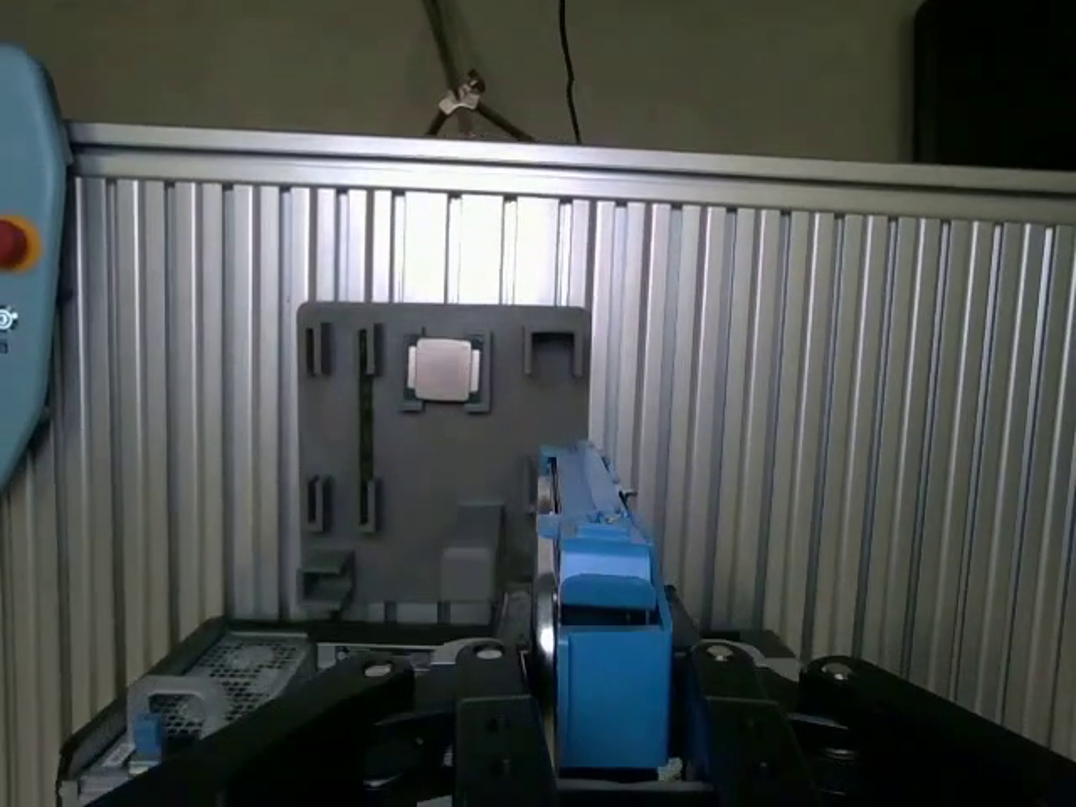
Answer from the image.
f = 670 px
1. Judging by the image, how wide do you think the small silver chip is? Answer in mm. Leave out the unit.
50
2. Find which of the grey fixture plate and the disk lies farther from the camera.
grey fixture plate
